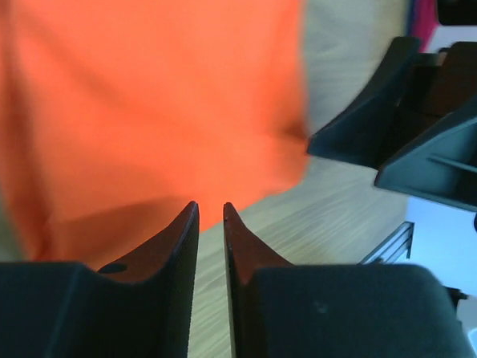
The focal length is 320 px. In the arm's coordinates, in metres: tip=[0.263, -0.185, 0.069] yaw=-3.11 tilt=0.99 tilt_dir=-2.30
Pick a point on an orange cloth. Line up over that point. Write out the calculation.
Orange cloth: pixel (132, 95)
Spot straight below the gripper: (137, 184)
Gap right in the image ≈ 0.001 m
Gap up in the image ≈ 0.053 m
Image right, in the arm's axes = (cos(yaw), sin(yaw)) = (cos(-3.11), sin(-3.11)) = (-1.000, -0.032)
Image up, in the arm's axes = (-sin(yaw), cos(yaw)) = (0.032, -1.000)
Move = gap right * image right + gap up * image up = 0.001 * (-1.000, -0.032) + 0.053 * (0.032, -1.000) = (0.001, -0.053) m
Goal = tip + move = (0.263, -0.185) + (0.001, -0.053) = (0.264, -0.238) m
Distance to move = sqrt(0.001^2 + (-0.053)^2) = 0.053 m
Lined up before the move (within 0.02 m)? 0.053 >= 0.02, so no
